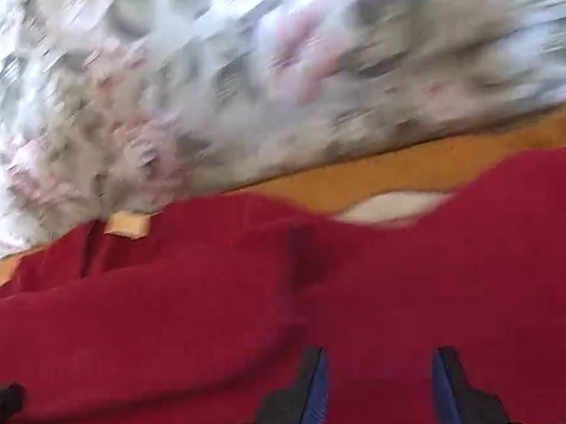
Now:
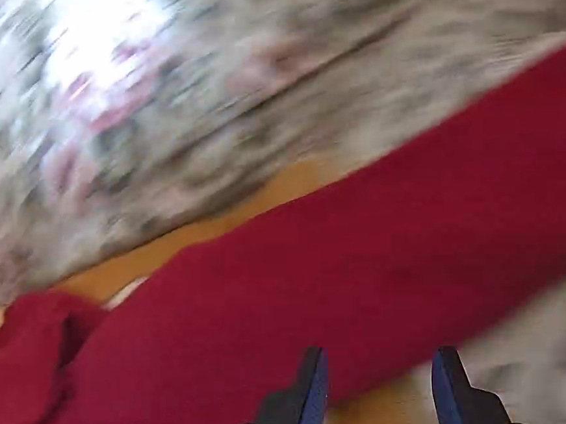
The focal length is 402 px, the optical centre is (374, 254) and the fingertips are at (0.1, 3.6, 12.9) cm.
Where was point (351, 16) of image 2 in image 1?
out of view
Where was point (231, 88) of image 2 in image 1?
out of view
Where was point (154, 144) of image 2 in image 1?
[443, 27]
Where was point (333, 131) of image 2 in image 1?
out of view
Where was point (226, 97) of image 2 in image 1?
out of view
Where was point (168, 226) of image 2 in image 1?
[434, 132]
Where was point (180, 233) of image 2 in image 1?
[455, 143]
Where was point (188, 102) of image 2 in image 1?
out of view
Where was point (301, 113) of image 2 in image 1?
out of view
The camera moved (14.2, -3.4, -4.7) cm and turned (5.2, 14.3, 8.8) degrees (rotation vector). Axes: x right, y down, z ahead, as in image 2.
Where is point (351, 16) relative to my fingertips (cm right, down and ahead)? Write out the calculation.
In image 1: out of view, so can't triangulate
Depth ≈ 26.3 cm
Right of the camera ≈ -1.7 cm
Down from the camera ≈ -17.9 cm
From the fingertips = (right, down, depth) − fingertips = (-1.7, -17.9, 26.3) − (0.1, 3.6, 12.9) = (-1.8, -21.5, 13.4) cm
Would closing now pinch that exact spot? no
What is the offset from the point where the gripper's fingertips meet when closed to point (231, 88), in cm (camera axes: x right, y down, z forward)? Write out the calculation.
In image 1: out of view, so can't triangulate
Depth ≈ 27.5 cm
Right of the camera ≈ -10.9 cm
Down from the camera ≈ -12.7 cm
From the fingertips = (right, down, depth) − fingertips = (-10.9, -12.7, 27.5) − (0.1, 3.6, 12.9) = (-11.0, -16.3, 14.6) cm
Would closing now pinch that exact spot? no
